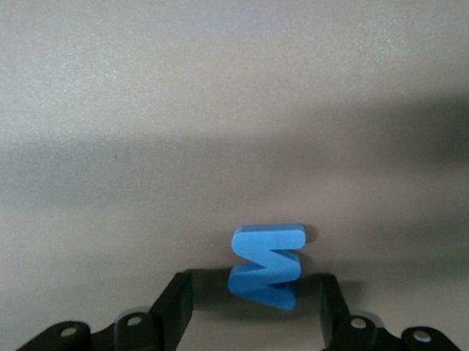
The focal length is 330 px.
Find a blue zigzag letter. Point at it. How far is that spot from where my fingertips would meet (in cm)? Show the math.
Where the fingertips would meet: pixel (255, 299), depth ≈ 16.4 cm
Blue zigzag letter: pixel (267, 267), depth ≈ 14.4 cm
Forward = object depth − fingertip depth = 14.4 − 16.4 = -2.0 cm
Right of the fingertips ≈ 0.7 cm
Down from the fingertips ≈ -2.2 cm
Straight-line distance = √(forward² + right² + down²) = √((-2.0)² + 0.7² + (-2.2)²) = 3.1 cm
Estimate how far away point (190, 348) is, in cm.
16.1
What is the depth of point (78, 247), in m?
0.15
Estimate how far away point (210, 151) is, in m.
0.14
